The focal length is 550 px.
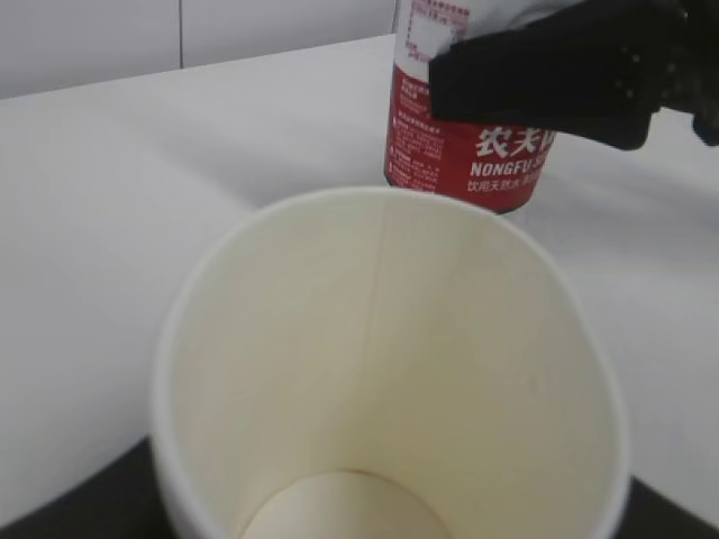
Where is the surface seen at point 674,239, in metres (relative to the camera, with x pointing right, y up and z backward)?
(0.186, 0.007, -0.329)

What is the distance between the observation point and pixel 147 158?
0.310m

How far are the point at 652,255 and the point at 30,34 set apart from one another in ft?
1.291

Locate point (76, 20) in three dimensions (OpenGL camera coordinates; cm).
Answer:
(-18.4, 15.0, -36.3)

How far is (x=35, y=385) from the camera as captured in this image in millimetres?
179

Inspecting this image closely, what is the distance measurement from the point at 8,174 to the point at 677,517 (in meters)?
0.305

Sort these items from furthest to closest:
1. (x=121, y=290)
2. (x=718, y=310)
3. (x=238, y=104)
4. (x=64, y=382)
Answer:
1. (x=238, y=104)
2. (x=718, y=310)
3. (x=121, y=290)
4. (x=64, y=382)

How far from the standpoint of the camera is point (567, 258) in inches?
11.52

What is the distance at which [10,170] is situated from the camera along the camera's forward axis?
0.279 m

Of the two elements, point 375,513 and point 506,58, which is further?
point 506,58

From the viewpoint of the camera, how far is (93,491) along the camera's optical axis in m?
0.073

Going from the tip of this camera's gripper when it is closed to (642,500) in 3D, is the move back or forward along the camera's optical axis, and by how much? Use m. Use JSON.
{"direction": "back", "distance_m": 0.047}

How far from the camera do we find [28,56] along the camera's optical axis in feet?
1.152

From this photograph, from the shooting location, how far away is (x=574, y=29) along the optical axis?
19.5 cm

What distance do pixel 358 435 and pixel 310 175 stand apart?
206mm

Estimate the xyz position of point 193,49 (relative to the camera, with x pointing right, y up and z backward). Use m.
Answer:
(-0.132, 0.160, -0.442)

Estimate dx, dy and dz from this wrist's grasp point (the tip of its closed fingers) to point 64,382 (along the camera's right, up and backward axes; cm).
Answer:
(-9.8, -1.1, -6.1)

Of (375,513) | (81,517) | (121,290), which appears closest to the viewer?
(81,517)

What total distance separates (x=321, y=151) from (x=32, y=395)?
22.1cm

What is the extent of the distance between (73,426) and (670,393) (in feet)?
0.707

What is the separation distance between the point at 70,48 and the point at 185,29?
9.1 cm

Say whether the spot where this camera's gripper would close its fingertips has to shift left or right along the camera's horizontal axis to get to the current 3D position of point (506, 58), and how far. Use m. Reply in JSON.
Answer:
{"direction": "right", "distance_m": 0.051}

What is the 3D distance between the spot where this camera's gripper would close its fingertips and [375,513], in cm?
4.4

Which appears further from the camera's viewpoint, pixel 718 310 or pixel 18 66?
pixel 18 66

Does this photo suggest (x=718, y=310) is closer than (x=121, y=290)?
No

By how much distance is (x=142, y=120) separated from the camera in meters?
0.346

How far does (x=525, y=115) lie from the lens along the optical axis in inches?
8.33
